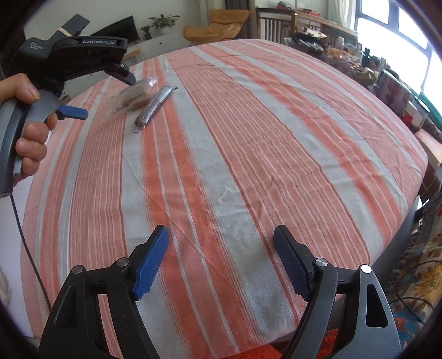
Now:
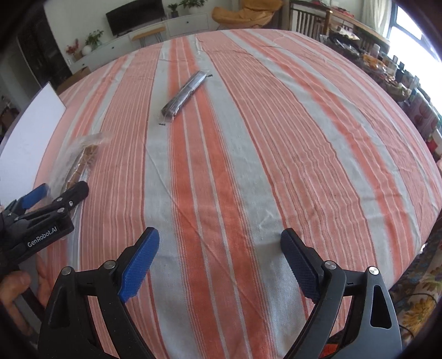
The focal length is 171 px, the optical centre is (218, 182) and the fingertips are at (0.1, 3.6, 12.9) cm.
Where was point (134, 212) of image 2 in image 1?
[114, 205]
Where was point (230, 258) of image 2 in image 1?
[195, 231]
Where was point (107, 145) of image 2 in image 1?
[91, 156]
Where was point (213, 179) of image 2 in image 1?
[177, 169]
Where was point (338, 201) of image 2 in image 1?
[297, 171]
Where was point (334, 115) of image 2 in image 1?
[289, 102]
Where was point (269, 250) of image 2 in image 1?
[231, 220]
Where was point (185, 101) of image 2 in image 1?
[155, 111]
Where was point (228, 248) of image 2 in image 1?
[192, 222]
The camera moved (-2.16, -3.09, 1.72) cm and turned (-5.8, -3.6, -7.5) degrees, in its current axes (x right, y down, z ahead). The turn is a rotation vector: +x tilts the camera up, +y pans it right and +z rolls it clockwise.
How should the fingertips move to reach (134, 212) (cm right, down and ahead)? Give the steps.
Match in image 1: (114, 205)
Lens distortion: noticeable, but triangulation still works here
With the camera's turn undone = (114, 205) rotated by (5.8, 3.6, 7.5) degrees = (128, 175)
Shift in y = 175 − 212 = -37 px
Pixels from centre = 175 − 182 = -7 px
Depth = (focal length × move down − pixels from centre × move ahead) / shift = (171 × (-3.09) − (-7) × 1.72) / (-37) = (-528.39 − (-12.04)) / (-37) = -516.35 / (-37) = 14.0 cm
Right of the camera ≈ -7.6 cm
Down from the camera ≈ 2.6 cm
Offset = (right, down, depth) − fingertips = (-7.6, 2.6, 14.0) − (0.1, 3.6, 12.9) = (-7.7, -1.0, 1.1) cm
Between the fingers? no
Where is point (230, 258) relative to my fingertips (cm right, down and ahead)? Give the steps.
Match in image 1: (195, 231)
Lens distortion: small
With the camera's turn undone = (195, 231) rotated by (5.8, 3.6, 7.5) degrees = (201, 210)
Shift in y = 210 − 258 = -48 px
Pixels from centre = 210 − 182 = 28 px
Depth = (focal length × move down − pixels from centre × move ahead) / shift = (171 × (-3.09) − 28 × 1.72) / (-48) = (-528.39 − 48.16) / (-48) = -576.55 / (-48) = 12.0 cm
Right of the camera ≈ 0.9 cm
Down from the camera ≈ 5.7 cm
Offset = (right, down, depth) − fingertips = (0.9, 5.7, 12.0) − (0.1, 3.6, 12.9) = (0.8, 2.1, -0.9) cm
Between the fingers? maybe
